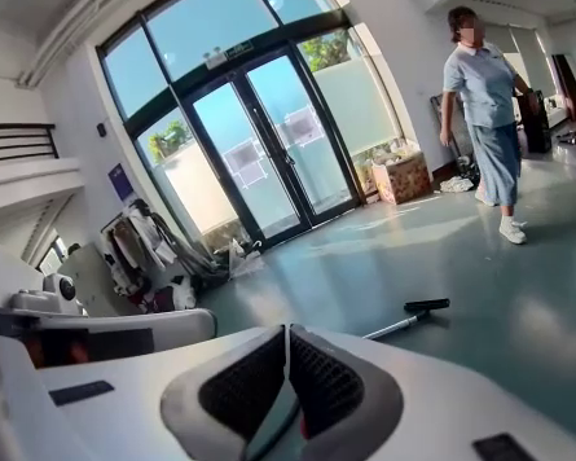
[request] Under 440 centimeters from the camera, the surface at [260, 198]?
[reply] yes
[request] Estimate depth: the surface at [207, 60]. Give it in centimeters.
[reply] 196.1 centimeters
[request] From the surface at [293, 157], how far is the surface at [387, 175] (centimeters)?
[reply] 120.1 centimeters
